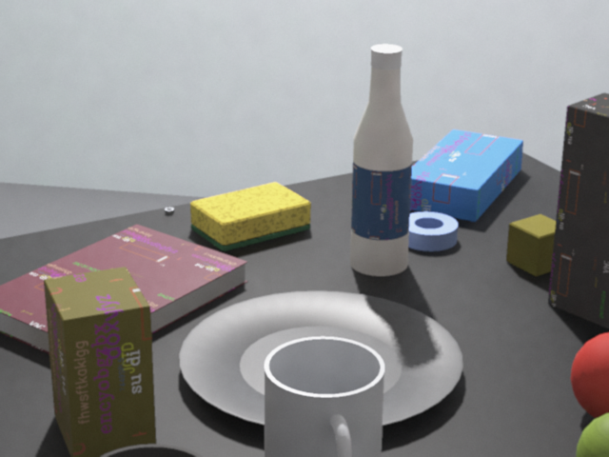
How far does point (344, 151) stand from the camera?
3.755 metres

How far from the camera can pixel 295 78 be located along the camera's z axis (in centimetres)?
369.0

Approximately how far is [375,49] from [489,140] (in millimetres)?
377

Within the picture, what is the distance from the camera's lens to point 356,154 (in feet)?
4.146

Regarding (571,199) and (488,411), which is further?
(571,199)

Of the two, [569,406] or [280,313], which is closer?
[569,406]

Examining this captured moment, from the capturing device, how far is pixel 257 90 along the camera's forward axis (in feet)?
12.221

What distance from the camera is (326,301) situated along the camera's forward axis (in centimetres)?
121.7

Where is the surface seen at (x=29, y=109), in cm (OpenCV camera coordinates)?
(-84.2, -36.5, 387.2)

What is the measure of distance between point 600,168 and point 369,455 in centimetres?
38.8

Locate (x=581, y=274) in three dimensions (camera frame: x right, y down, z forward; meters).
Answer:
(0.263, 0.044, 1.202)

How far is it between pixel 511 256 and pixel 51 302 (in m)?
0.539

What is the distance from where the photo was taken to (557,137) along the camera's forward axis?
3629mm

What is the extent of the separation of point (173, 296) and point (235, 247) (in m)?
0.168

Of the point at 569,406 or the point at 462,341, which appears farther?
the point at 462,341

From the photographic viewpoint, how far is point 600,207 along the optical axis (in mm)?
1165

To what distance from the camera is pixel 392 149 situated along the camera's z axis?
1.244 m
